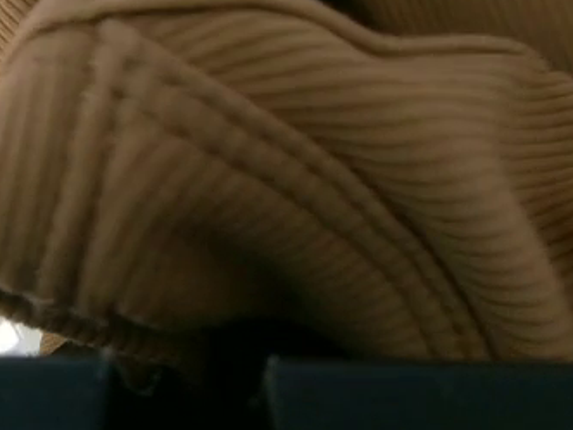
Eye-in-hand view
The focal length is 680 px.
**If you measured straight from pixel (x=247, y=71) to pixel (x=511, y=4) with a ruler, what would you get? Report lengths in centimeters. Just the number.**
5.8

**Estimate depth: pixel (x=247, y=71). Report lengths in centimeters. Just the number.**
7.9

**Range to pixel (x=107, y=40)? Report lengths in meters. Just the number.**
0.074

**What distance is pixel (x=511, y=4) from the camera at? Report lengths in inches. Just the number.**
4.5

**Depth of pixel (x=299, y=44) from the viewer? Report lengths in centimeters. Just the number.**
8.1

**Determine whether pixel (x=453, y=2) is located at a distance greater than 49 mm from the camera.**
Yes.

